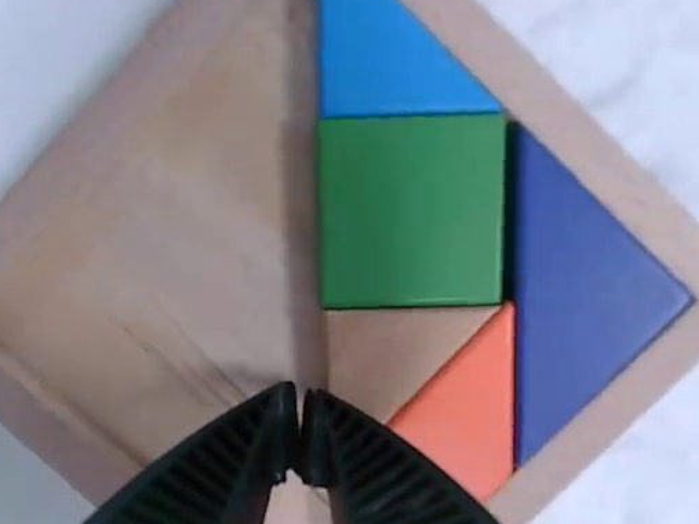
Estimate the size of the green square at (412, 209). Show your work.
True size: about 3.4 cm
Edge pixels: (411, 117), (414, 304)
Size in pixels = sqrt((414 - 411)^2 + (304 - 117)^2) = 187 px
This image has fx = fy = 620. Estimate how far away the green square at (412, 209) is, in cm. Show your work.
Depth = focal length * true size / size in pixels = 620 * 3.4 / 187 = 11.3 cm
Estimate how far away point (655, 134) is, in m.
0.123
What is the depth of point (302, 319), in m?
0.124
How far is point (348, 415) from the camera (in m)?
0.113
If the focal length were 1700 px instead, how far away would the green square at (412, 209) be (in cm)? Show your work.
Depth = focal length * true size / size in pixels = 1700 * 3.4 / 187 = 30.9 cm
